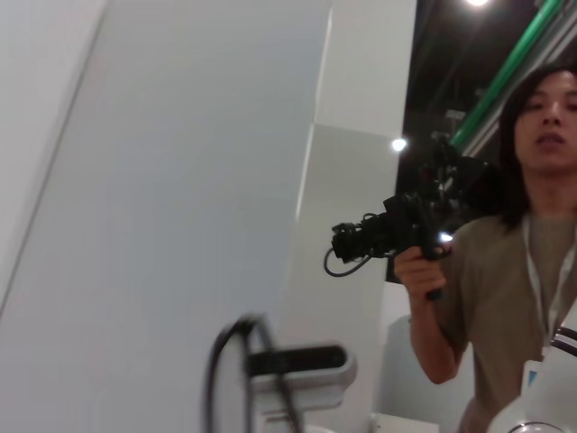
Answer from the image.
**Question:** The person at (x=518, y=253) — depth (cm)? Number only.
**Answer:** 103.1

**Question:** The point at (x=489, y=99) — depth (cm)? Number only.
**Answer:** 389.0

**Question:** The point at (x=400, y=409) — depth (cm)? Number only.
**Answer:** 270.4

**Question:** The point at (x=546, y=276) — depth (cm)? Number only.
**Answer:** 98.9

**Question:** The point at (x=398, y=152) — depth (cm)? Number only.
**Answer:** 212.3

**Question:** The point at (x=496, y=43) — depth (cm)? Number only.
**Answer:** 406.7

